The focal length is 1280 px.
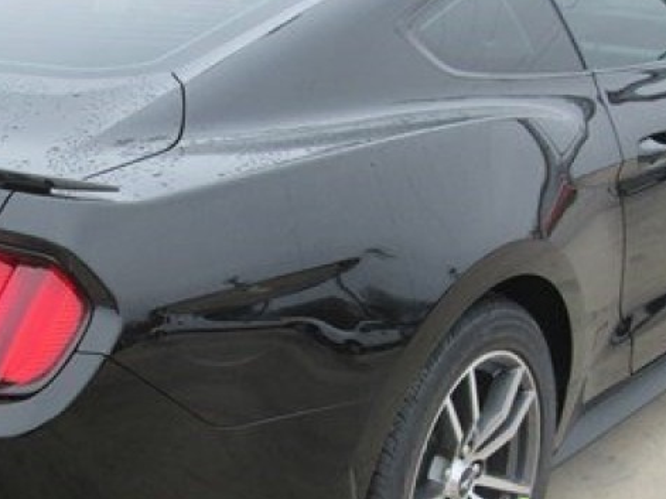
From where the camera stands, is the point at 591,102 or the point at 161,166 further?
the point at 591,102

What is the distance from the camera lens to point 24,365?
5.97 ft

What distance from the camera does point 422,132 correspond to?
7.99 ft

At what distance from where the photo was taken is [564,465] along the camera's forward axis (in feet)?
11.4

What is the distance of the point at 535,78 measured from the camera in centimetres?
288

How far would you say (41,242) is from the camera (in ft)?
5.91

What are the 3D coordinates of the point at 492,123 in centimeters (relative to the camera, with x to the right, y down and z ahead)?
(32, -25, 261)

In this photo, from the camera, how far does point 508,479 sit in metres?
2.75

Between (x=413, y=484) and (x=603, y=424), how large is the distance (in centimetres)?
93

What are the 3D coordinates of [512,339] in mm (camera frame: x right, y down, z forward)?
(357, 182, 2611)

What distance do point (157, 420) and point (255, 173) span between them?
45 centimetres

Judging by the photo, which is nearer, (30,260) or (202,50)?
(30,260)

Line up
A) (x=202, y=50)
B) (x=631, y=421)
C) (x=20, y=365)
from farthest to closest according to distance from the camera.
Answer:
(x=631, y=421), (x=202, y=50), (x=20, y=365)

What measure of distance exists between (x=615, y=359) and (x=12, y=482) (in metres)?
1.76

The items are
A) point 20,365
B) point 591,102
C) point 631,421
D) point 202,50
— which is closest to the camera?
point 20,365

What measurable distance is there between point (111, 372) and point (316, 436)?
0.41 metres

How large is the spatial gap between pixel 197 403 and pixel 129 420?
12cm

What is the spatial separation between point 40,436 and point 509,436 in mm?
1195

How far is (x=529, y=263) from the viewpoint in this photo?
2601 mm

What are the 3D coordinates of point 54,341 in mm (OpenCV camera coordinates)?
(-404, 134, 1825)

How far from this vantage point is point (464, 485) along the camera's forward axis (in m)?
2.59

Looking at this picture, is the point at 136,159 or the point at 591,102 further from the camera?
the point at 591,102

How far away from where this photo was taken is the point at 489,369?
2.63 m
